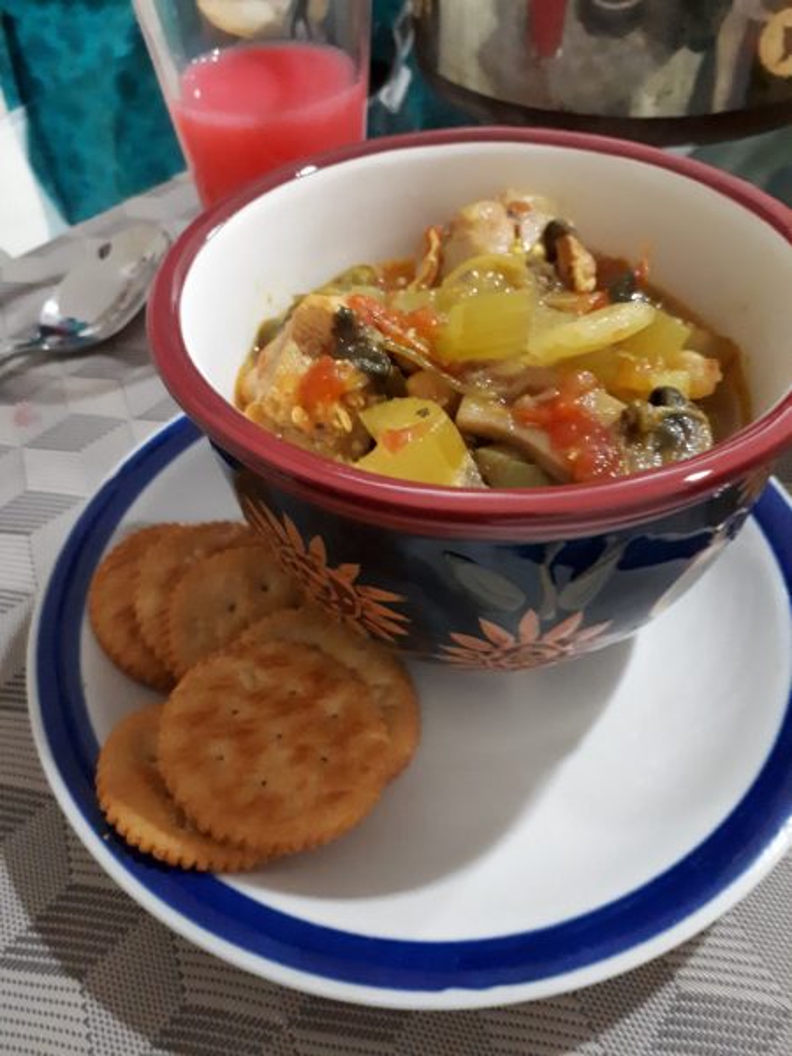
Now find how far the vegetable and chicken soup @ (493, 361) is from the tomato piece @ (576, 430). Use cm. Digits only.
2.5
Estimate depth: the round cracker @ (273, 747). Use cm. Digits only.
31.3
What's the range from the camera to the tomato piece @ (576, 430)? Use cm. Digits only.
32.4
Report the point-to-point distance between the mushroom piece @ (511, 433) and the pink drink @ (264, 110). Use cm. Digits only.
23.6
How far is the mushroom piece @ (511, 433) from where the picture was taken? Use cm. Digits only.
32.6
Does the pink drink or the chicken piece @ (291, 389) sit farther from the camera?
pink drink
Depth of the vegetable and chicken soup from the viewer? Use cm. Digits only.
33.5
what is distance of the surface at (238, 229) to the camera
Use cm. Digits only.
35.6
